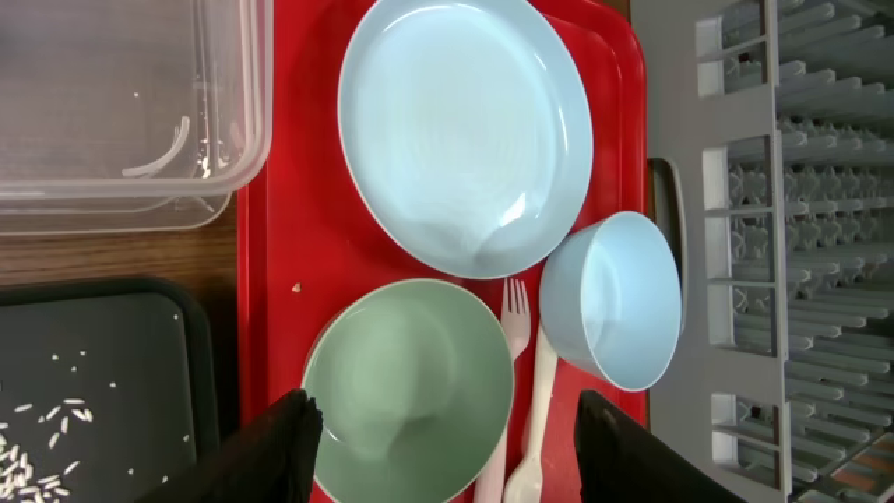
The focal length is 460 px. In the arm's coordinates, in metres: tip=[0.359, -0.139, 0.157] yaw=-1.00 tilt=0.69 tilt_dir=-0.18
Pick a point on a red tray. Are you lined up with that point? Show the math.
Red tray: at (314, 245)
Where the gripper would land, going straight down: (293, 322)
Gap right in the picture ≈ 0.010 m
Gap up in the picture ≈ 0.042 m
Picture right, in the arm's axes = (cos(yaw), sin(yaw)) = (cos(-1.00), sin(-1.00)) = (0.540, -0.841)
Picture up, in the arm's axes = (-sin(yaw), cos(yaw)) = (0.841, 0.540)
Move = gap right × picture right + gap up × picture up = 0.010 × (0.540, -0.841) + 0.042 × (0.841, 0.540) = (0.041, 0.014) m
Goal = tip + move = (0.359, -0.139) + (0.041, 0.014) = (0.400, -0.125) m
Length of the move = √(0.041² + 0.014²) = 0.043 m
Lined up (within 0.02 m)? 0.043 ≥ 0.02, so no
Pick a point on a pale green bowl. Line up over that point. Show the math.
Pale green bowl: at (408, 375)
Where the gripper would land, going straight down: (293, 322)
Gap right in the picture ≈ 0.068 m
Gap up in the picture ≈ -0.035 m
Picture right, in the arm's axes = (cos(yaw), sin(yaw)) = (cos(-1.00), sin(-1.00)) = (0.540, -0.841)
Picture up, in the arm's axes = (-sin(yaw), cos(yaw)) = (0.841, 0.540)
Move = gap right × picture right + gap up × picture up = 0.068 × (0.540, -0.841) + (-0.035) × (0.841, 0.540) = (0.007, -0.076) m
Goal = tip + move = (0.359, -0.139) + (0.007, -0.076) = (0.366, -0.215) m
Length of the move = √(0.007² + (-0.076)²) = 0.076 m
Lined up to begin with (within 0.02 m)? 0.076 ≥ 0.02, so no
